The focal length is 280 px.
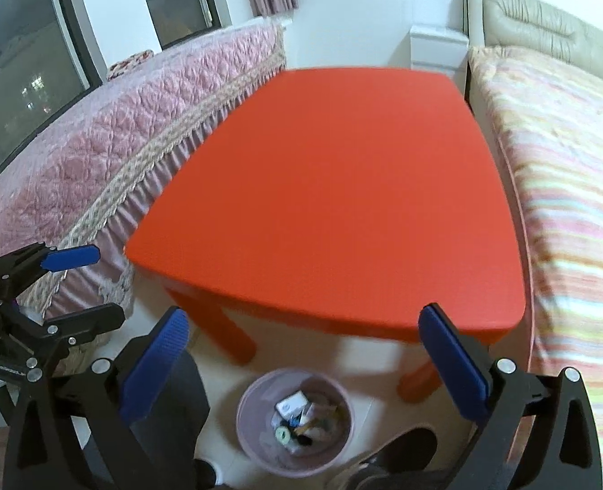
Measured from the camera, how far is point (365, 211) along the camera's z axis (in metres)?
0.326

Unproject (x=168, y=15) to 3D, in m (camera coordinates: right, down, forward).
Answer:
(-0.729, -1.233, 0.980)

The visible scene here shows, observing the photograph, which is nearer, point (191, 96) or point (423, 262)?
point (423, 262)

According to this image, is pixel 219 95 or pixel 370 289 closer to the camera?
pixel 370 289

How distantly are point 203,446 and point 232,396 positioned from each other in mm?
177

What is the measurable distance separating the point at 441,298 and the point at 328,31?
2.095m

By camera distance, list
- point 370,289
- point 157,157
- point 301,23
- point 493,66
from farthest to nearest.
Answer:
point 301,23 > point 493,66 > point 157,157 > point 370,289

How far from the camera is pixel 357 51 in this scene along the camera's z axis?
5.359ft

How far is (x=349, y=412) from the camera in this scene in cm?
40.4

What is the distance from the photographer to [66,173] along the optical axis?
0.293 m

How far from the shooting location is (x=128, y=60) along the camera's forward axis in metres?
0.758

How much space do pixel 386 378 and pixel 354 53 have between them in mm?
2025

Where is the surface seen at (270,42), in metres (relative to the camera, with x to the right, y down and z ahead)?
(-0.089, -0.580, 0.642)

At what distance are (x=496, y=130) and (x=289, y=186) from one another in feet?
2.158

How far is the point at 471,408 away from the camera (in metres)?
0.064

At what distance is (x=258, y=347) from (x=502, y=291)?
0.637 metres

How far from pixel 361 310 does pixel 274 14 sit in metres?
2.018

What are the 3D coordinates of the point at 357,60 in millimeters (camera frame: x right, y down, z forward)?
(415, -1351, 1690)

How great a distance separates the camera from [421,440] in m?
0.473

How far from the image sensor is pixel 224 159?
45.6cm

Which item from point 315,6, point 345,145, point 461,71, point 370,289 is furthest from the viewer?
point 315,6

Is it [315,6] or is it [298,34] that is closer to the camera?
[315,6]

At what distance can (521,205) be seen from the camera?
407mm
